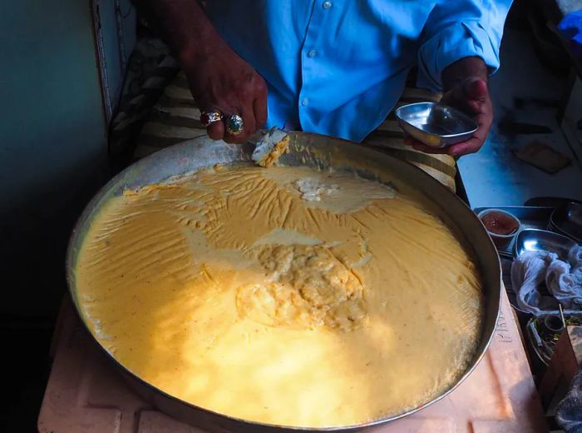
Operator: Tell me the distance from the viewpoint to the small steel bowl at (435, 123).
Robot: 1.33 m.
Operator: The metal container at (313, 159) — real length?
Robot: 0.58 m.
